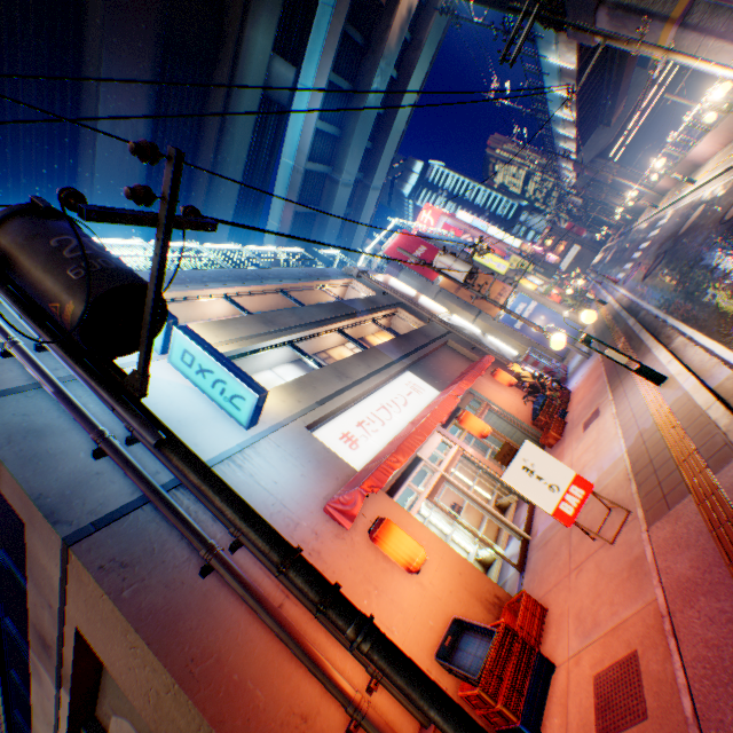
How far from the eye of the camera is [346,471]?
761 cm

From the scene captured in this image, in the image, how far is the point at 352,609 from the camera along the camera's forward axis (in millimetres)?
2852

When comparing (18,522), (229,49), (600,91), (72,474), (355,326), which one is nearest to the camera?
(72,474)

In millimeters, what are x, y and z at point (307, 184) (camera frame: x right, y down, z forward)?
(-5170, -15912, 32125)

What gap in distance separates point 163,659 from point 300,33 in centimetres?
3375

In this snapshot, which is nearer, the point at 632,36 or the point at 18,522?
the point at 18,522

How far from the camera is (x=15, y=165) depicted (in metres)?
17.4

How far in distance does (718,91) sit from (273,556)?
17721 mm

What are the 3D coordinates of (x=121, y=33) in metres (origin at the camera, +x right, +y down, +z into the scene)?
(-10.98, -14.94, 16.45)

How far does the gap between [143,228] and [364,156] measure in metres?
22.2

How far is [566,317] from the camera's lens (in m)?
22.9

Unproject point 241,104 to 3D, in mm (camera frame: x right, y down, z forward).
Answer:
(-7774, -16223, 22719)

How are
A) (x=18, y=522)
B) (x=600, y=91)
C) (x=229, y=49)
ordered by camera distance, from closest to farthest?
(x=18, y=522), (x=229, y=49), (x=600, y=91)

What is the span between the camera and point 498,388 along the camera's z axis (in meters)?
15.0

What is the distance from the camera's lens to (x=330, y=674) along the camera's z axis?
4281mm

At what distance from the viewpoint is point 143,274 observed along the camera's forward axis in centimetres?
1095

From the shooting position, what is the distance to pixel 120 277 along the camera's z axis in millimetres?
3211

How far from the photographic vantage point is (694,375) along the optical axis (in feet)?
21.6

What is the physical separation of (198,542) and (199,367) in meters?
3.81

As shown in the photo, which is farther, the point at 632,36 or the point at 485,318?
the point at 485,318

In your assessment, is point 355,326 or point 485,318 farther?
point 485,318

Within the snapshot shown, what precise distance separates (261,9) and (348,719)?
1169 inches

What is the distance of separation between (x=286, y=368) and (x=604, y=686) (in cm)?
1000
